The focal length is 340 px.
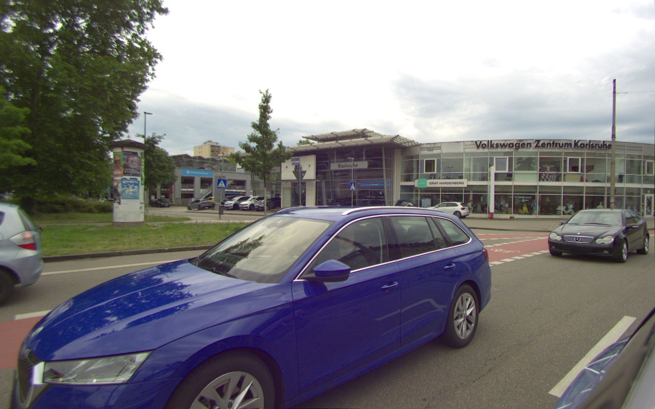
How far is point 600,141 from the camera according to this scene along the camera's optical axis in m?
31.6

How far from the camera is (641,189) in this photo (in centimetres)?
3442

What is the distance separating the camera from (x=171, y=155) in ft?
235

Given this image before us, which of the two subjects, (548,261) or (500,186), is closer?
(548,261)

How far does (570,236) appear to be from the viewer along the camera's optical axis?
9.58 meters

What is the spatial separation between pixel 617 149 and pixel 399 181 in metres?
19.5

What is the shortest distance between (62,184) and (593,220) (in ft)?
92.4

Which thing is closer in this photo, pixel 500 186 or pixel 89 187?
pixel 89 187

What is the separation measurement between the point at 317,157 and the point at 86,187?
25.4m

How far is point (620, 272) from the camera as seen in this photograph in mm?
7551

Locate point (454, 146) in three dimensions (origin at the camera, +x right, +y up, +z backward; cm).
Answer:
(1305, 520, -3373)

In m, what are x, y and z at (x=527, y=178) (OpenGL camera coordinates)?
(19.33, 2.00, -31.94)

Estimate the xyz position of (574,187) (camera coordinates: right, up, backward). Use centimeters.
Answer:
(2441, 119, -3289)

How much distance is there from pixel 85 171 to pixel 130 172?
27.3ft

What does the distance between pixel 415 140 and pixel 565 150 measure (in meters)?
13.5

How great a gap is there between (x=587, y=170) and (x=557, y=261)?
29.6 meters

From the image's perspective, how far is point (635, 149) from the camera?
32332 mm

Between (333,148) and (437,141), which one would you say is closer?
(437,141)

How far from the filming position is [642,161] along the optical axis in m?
36.0

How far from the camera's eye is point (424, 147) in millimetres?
35146

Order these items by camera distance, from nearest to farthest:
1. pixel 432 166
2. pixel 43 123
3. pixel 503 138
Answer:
pixel 43 123, pixel 503 138, pixel 432 166

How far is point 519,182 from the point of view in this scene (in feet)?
105

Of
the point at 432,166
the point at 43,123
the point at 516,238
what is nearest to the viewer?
the point at 516,238
